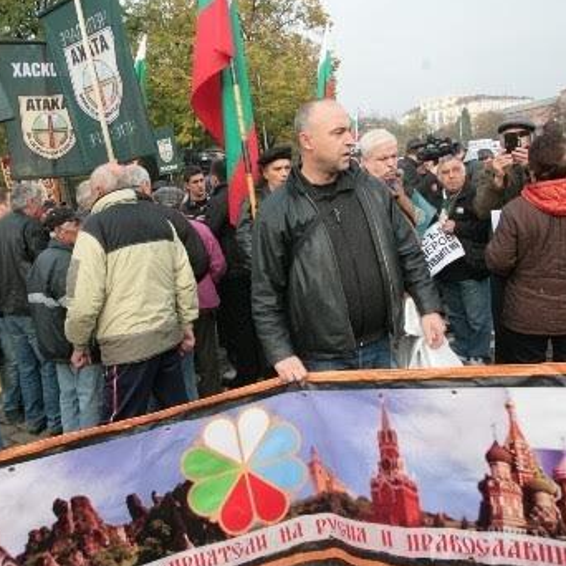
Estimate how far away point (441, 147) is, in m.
5.285
